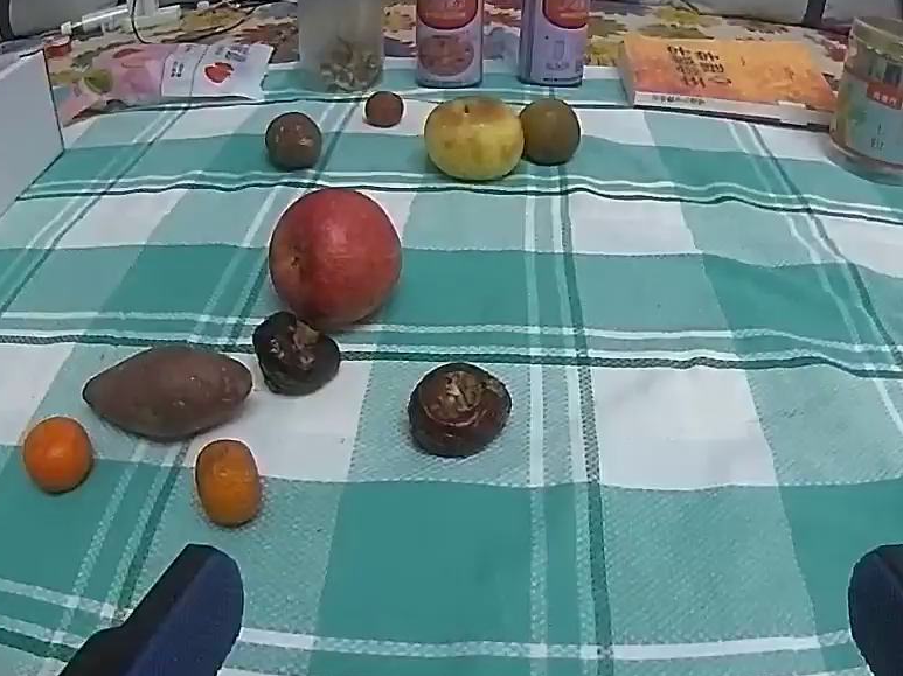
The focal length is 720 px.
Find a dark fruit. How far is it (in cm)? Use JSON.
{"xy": [460, 408], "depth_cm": 28.8}
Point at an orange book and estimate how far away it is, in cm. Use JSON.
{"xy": [723, 72], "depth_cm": 65.1}
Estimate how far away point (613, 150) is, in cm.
54.5
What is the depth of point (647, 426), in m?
0.31
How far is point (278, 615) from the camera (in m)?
0.23
